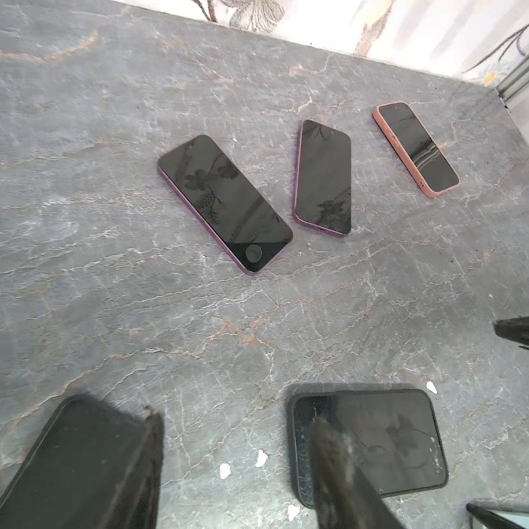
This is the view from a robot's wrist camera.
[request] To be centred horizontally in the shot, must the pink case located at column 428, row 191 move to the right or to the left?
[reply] Left
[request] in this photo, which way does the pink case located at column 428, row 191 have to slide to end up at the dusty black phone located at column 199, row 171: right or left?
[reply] Left
